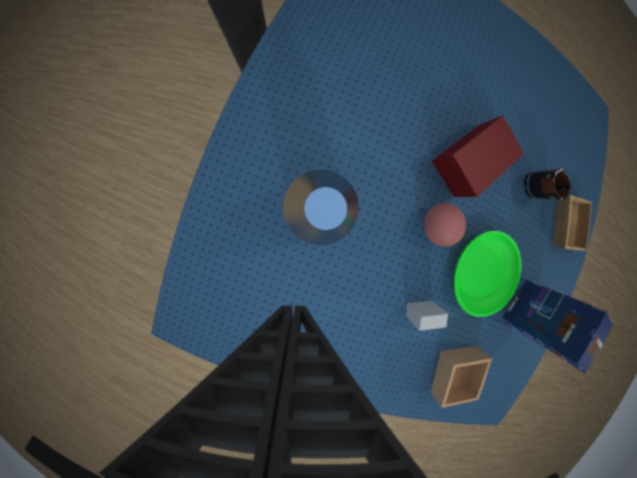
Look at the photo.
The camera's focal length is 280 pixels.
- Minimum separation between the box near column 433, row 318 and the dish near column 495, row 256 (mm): 33
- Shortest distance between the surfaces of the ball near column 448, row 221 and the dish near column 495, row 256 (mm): 26
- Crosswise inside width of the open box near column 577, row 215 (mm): 74
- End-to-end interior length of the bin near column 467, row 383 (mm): 75
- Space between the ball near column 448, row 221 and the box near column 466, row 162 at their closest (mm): 19
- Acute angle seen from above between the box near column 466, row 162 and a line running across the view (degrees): 37
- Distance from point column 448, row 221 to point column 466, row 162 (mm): 77
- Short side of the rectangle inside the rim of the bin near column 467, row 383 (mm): 65
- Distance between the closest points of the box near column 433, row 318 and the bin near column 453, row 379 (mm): 77
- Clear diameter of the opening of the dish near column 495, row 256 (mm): 125
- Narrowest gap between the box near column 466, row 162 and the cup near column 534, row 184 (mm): 65
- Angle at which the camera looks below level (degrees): 82
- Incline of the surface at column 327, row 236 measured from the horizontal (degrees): 58
